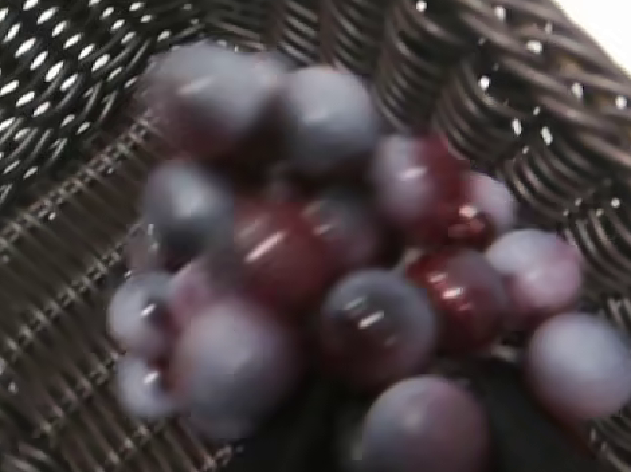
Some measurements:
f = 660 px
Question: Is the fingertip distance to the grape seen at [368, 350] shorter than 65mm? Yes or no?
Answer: yes

